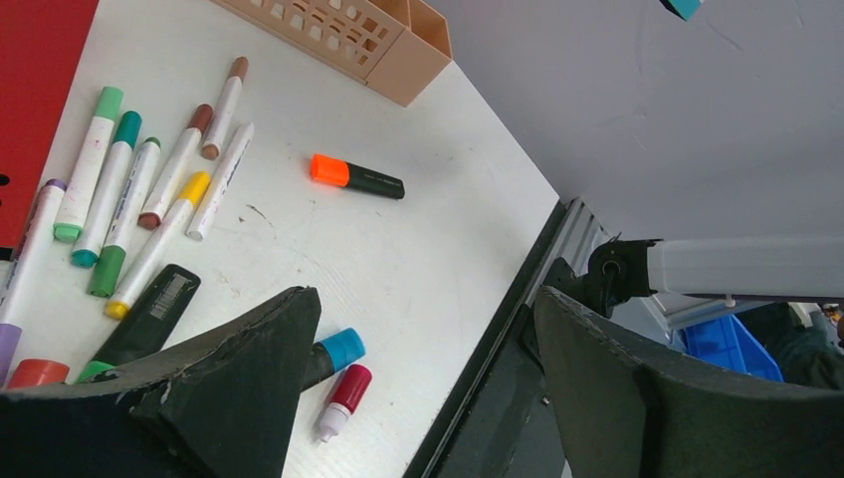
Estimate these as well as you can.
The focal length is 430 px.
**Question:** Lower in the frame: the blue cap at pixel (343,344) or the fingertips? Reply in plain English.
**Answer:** In the frame, the blue cap at pixel (343,344) appears lower than the fingertips.

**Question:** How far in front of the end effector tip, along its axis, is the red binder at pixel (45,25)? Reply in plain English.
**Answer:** Along the tool axis, the red binder at pixel (45,25) sits beyond the tool tip by 212 mm.

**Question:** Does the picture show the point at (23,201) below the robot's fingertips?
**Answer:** No.

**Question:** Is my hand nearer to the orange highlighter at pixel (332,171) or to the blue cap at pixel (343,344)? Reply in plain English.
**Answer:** The fingertips lie closer to one of the orange highlighter at pixel (332,171) and the blue cap at pixel (343,344): the blue cap.

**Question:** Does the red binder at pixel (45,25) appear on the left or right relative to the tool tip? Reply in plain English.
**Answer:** Relative to the end effector, the red binder at pixel (45,25) falls on the left.

